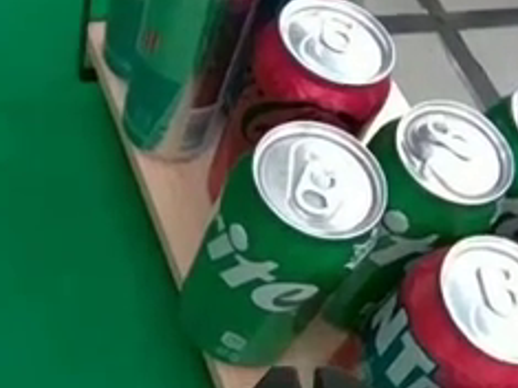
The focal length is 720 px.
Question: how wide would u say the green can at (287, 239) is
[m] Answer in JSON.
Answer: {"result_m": 0.058}

